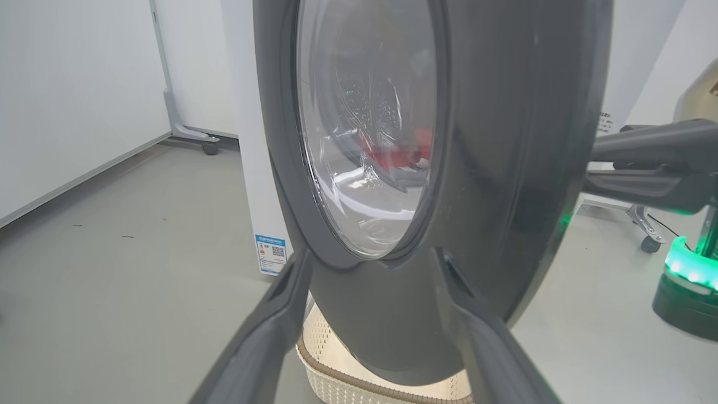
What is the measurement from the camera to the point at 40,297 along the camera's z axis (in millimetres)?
499

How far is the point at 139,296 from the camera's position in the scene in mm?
545

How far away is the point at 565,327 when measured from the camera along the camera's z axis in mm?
689

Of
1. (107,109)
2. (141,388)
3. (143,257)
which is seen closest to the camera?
(141,388)

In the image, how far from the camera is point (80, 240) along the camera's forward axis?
0.618 m

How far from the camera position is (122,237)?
65.0cm

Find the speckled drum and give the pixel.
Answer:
[366, 111]

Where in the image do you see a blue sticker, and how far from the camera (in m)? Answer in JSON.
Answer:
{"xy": [270, 252], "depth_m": 0.624}

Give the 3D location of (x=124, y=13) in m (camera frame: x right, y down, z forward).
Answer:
(-0.616, -0.498, 0.809)

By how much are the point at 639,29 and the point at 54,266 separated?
0.982m

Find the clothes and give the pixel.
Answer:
(397,155)

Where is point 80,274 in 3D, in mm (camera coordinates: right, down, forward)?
(-525, 136, 554)

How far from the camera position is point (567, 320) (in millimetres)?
709

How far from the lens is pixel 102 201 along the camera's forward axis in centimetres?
73.0

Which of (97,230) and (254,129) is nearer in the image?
(254,129)

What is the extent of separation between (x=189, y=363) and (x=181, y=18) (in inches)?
36.00

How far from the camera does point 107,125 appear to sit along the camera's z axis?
2.746ft

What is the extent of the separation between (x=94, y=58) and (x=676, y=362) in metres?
1.639

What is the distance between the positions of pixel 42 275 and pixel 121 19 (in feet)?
2.211

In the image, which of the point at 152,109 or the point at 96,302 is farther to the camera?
the point at 152,109
